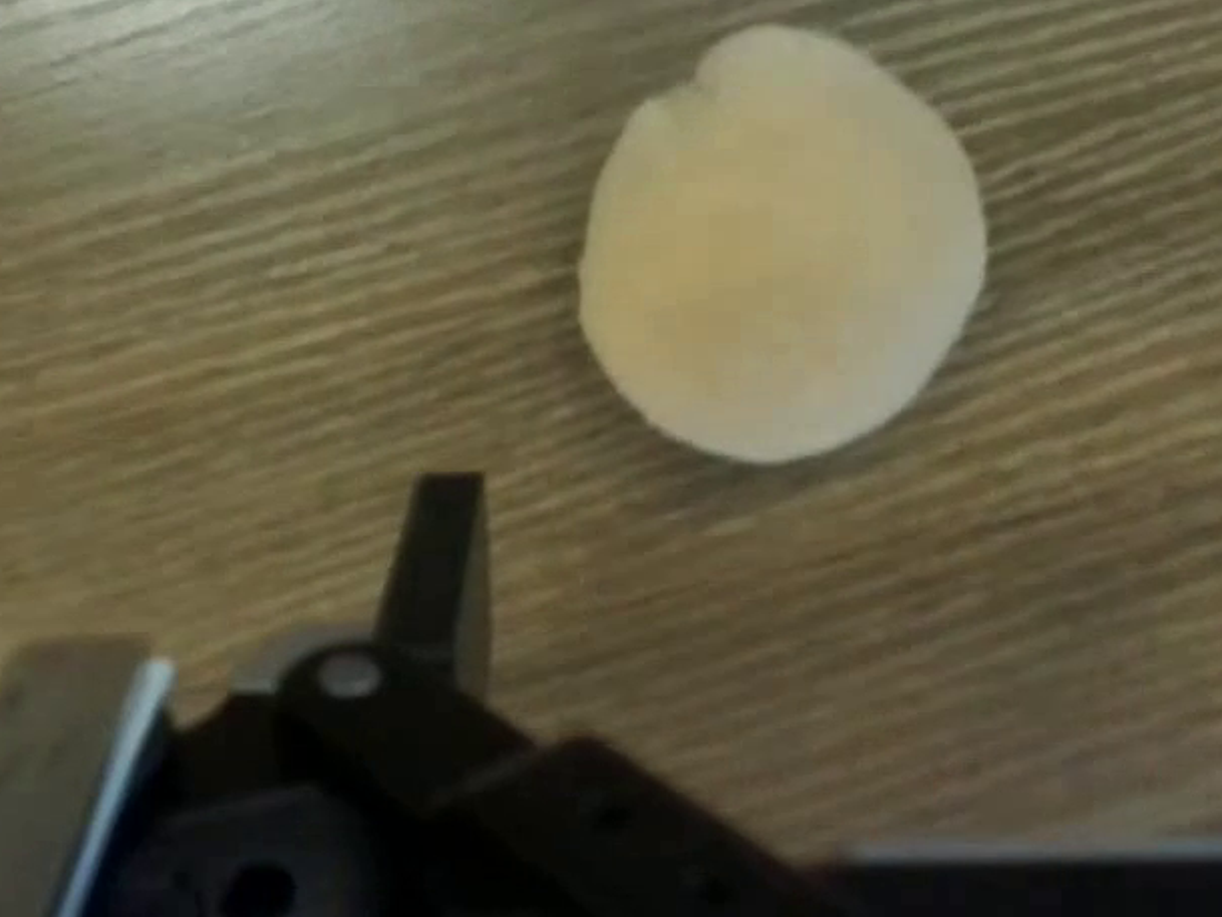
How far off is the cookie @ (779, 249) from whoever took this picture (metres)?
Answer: 0.204 m
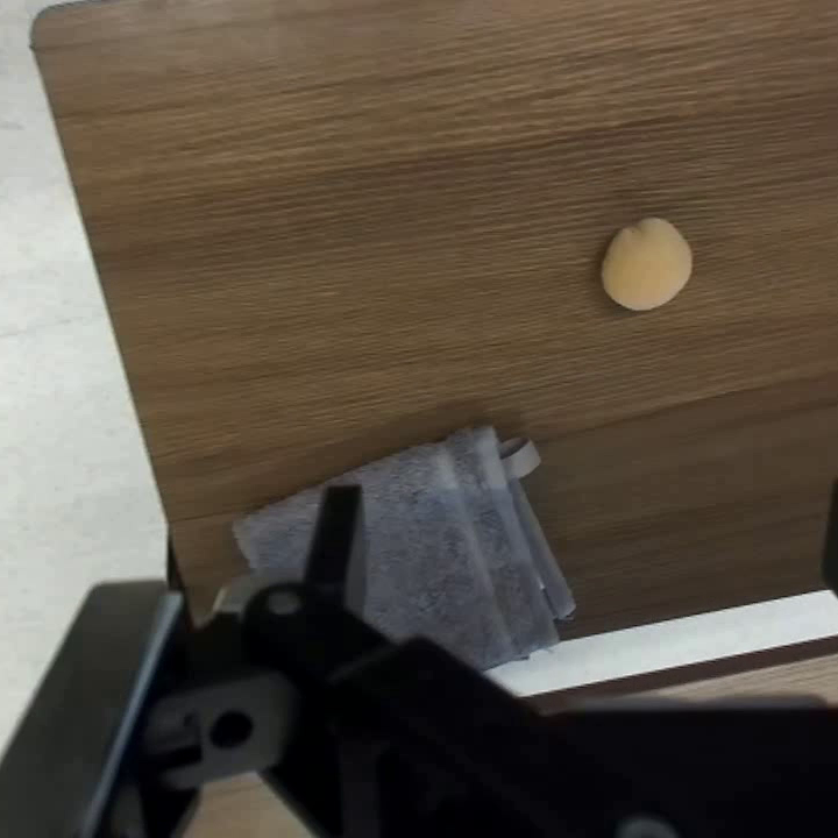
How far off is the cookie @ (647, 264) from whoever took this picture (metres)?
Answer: 0.519 m
